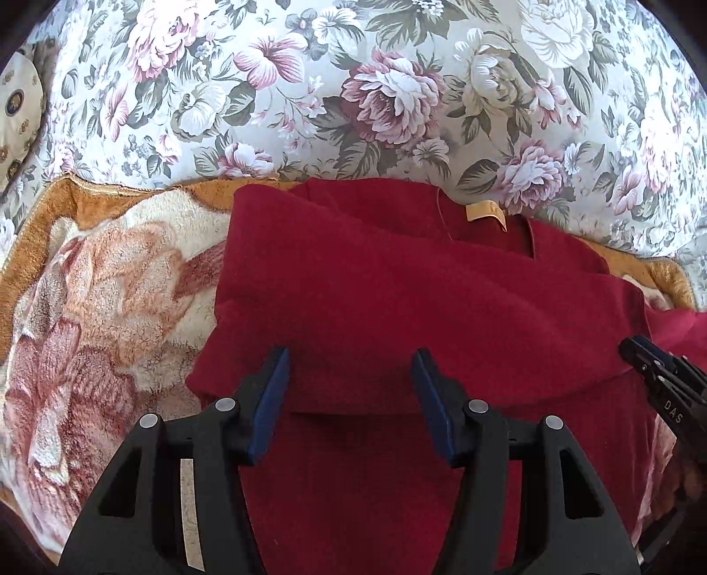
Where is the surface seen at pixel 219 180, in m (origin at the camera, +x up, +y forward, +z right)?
(0.104, 0.224, -0.125)

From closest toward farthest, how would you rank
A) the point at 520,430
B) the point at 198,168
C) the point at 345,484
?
the point at 520,430
the point at 345,484
the point at 198,168

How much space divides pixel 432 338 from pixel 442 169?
16.1 centimetres

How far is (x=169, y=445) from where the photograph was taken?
0.198 feet

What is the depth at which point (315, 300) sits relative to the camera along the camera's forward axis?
0.139 meters

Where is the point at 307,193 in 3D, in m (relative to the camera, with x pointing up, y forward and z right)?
(0.077, 0.206, -0.034)

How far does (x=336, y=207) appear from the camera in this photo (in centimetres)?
19.8

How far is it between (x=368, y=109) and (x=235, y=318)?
0.610 ft

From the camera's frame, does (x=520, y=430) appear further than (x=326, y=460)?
No

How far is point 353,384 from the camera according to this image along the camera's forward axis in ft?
0.406

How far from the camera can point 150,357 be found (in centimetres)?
14.1

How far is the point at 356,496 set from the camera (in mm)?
108

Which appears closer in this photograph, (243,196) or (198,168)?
(243,196)

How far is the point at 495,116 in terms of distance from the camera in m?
0.176

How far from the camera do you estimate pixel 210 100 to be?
7.12 inches

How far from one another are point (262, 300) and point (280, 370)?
0.048 metres

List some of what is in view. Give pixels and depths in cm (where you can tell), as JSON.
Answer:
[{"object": "flowered sheet", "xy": [354, 88], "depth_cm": 17.6}, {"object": "dark red garment", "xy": [398, 287], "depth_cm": 15.3}, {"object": "tan neck label", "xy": [486, 212], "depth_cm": 21.3}, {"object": "patterned cushion", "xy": [18, 110]}]

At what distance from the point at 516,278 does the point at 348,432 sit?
0.159 metres
